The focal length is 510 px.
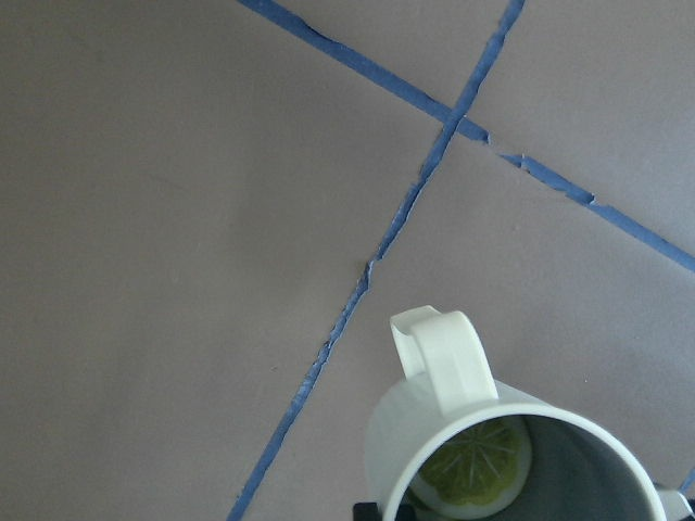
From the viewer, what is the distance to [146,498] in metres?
0.359

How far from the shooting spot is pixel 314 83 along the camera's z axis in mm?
297

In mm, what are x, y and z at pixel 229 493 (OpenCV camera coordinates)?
(-87, 169, 371)

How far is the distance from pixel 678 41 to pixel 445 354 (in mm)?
314

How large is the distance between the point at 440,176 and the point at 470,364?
191 mm

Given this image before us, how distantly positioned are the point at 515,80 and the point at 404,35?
0.079 m

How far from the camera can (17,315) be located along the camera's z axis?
0.302 metres

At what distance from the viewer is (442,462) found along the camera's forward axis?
0.213m

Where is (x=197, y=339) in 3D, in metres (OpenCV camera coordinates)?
(-0.099, 0.050, 0.330)

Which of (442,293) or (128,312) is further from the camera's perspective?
(442,293)

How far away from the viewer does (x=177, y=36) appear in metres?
0.275

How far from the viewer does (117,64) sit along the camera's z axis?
10.76 inches

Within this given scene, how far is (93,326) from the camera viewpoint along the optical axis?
0.313m

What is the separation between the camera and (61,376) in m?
0.319

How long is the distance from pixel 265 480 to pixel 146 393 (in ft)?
0.366

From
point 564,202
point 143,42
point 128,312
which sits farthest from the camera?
point 564,202

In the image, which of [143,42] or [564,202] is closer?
[143,42]

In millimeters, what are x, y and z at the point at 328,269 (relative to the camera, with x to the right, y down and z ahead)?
(-13, 4, 335)

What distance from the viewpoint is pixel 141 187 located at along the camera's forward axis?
0.968ft

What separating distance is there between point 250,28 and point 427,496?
0.255m

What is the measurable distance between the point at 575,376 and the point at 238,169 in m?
0.307

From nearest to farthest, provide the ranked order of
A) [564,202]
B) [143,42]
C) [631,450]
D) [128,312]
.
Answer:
1. [143,42]
2. [128,312]
3. [564,202]
4. [631,450]

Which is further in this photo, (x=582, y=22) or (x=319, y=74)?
(x=582, y=22)
